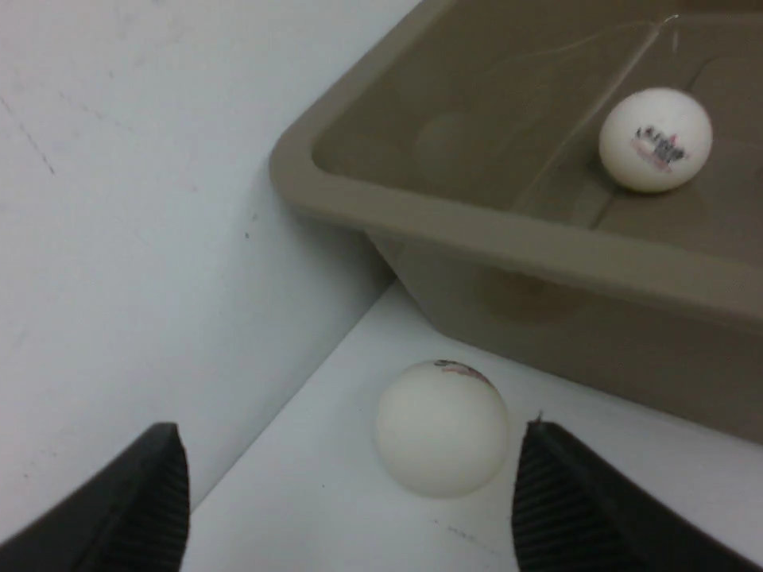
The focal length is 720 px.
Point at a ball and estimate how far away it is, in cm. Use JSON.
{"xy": [658, 129], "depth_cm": 28.1}
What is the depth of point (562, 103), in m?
0.32
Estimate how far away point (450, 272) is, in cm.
20.7
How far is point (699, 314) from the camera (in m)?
0.14
